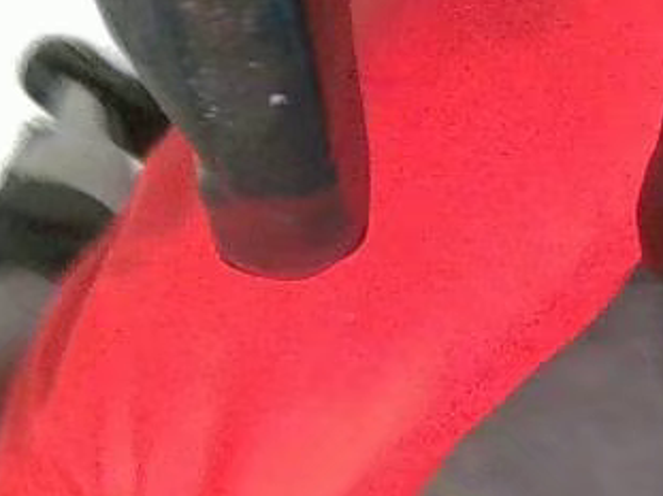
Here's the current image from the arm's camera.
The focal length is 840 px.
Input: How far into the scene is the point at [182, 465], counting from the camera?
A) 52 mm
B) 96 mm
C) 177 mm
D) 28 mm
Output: C)
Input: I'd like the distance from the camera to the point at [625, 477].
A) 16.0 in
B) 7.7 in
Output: A)
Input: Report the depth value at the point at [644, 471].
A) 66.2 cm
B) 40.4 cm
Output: B)
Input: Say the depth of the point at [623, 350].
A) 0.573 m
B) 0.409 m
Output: B)
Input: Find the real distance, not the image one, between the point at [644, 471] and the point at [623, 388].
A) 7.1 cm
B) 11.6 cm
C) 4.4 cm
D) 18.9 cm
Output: C)
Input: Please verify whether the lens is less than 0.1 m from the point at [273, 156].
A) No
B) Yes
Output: B)
